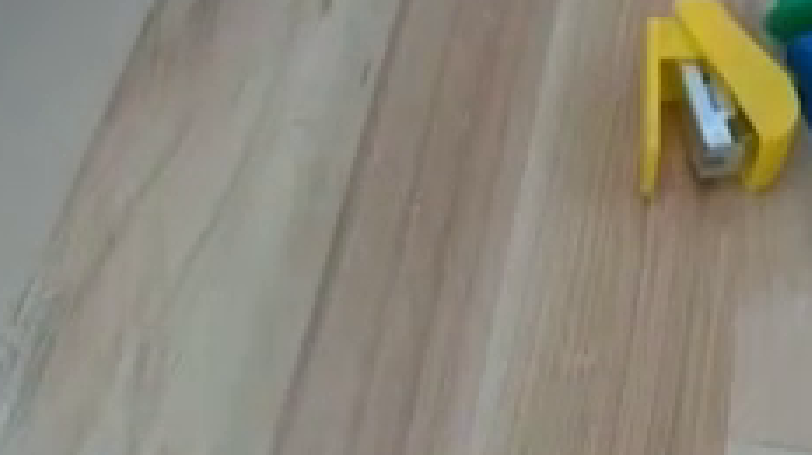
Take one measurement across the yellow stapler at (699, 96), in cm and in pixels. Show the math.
Actual size ≈ 2.8 cm
Opposite edges: (645, 96), (796, 96)
Apparent size = 796 - 645 = 151 px
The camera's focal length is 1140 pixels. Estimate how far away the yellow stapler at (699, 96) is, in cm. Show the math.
Depth = focal length · actual size / apparent size = 1140 · 2.8 / 151 = 21.1 cm
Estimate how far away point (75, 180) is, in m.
0.222
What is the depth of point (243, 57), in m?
0.238
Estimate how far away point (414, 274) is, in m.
0.213
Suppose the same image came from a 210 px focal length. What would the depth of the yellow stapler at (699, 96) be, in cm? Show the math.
Depth = focal length · actual size / apparent size = 210 · 2.8 / 151 = 3.9 cm
